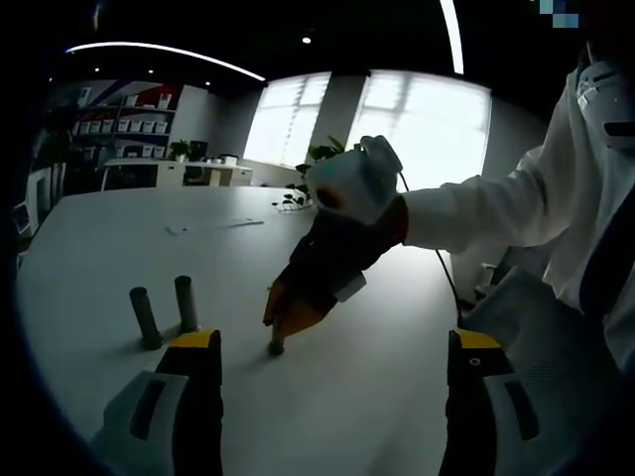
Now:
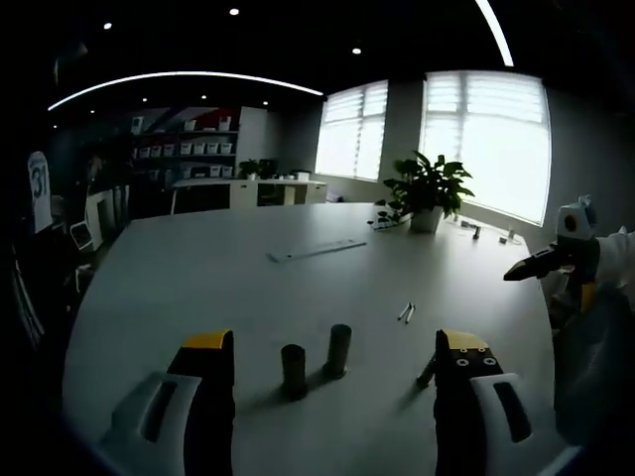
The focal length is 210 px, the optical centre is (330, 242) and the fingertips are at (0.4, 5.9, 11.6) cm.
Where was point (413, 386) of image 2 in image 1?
[264, 349]
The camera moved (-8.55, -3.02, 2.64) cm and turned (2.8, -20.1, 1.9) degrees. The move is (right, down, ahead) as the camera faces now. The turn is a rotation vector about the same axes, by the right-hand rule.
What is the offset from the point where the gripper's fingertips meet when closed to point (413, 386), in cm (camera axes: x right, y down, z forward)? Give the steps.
Same point in image 1: (264, 349)
Lens distortion: too large to triangulate
Depth ~ 17.8 cm
Right of the camera ~ 9.1 cm
Down from the camera ~ 15.8 cm
From the fingertips = (right, down, depth) - fingertips = (9.1, 15.8, 17.8) - (0.4, 5.9, 11.6) = (8.7, 9.9, 6.2) cm
Is that point where the fingertips would close? no
